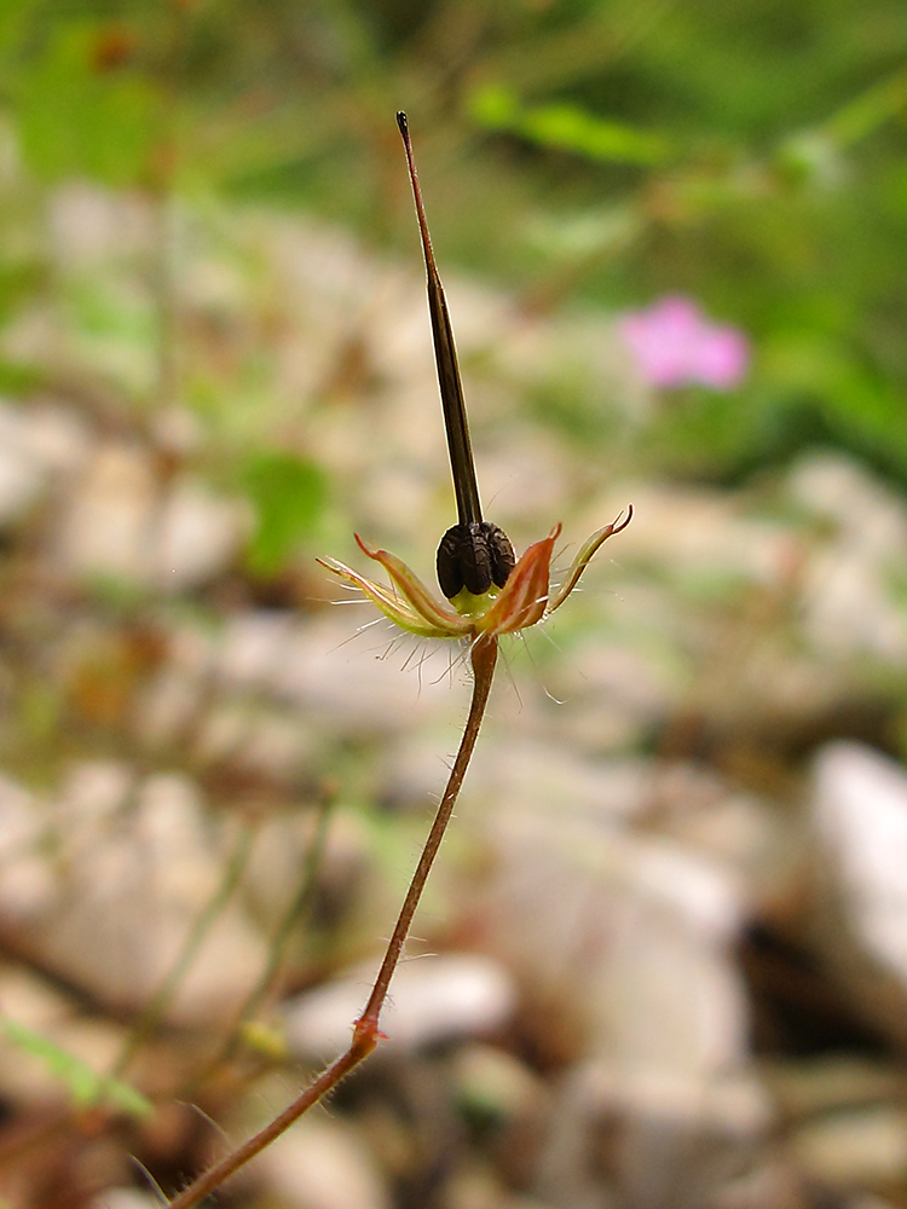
<question>Measure longest side of the slender stalk near [444, 363].</question>
<answer>0.016 m</answer>
<question>Not the pixel distance, the real one: how far is the slender stalk near [444, 363] from the thin twig near [283, 930]?
A: 0.020 m B: 0.191 m C: 0.089 m D: 0.042 m</question>
<answer>D</answer>
